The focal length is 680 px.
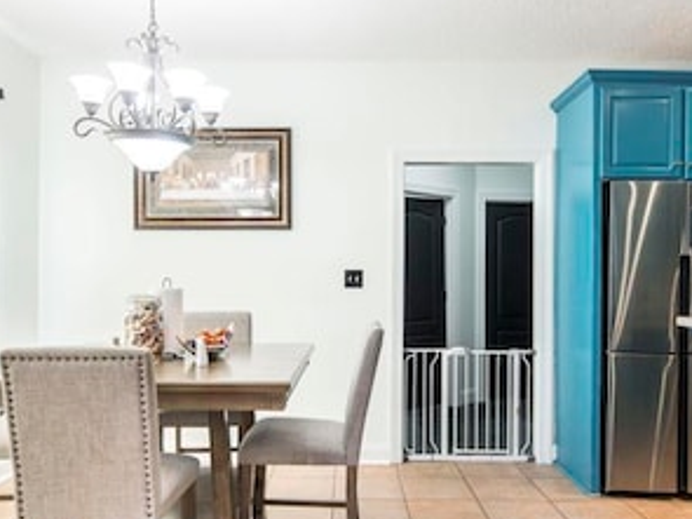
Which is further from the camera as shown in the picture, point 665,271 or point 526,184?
point 526,184

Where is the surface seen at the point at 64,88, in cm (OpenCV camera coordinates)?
(-176, -107, 428)

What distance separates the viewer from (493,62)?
4.27 meters

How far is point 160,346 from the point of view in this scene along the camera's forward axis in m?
2.77

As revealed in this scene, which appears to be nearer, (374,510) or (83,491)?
(83,491)

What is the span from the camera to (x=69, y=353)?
1.85 m

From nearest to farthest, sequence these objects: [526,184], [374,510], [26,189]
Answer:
[374,510] → [26,189] → [526,184]

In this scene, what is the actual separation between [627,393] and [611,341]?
0.29 metres

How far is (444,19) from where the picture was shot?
357 cm

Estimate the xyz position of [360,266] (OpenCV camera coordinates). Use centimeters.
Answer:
(9, 5, 427)

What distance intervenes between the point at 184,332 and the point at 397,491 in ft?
4.88

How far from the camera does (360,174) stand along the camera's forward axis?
4.28 metres

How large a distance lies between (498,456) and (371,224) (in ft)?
5.59

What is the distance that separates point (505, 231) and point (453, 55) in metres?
2.59

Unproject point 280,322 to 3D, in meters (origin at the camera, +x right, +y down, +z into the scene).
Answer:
(-0.41, 0.40, 4.26)

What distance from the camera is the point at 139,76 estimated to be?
8.38 ft

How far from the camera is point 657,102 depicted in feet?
11.9

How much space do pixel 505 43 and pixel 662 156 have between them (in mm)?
1078

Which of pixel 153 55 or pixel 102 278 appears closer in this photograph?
pixel 153 55

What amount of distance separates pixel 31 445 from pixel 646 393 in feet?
9.95

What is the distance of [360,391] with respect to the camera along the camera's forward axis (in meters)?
2.58

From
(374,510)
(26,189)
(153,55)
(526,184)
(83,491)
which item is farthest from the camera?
(526,184)

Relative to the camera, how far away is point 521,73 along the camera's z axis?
14.0 feet
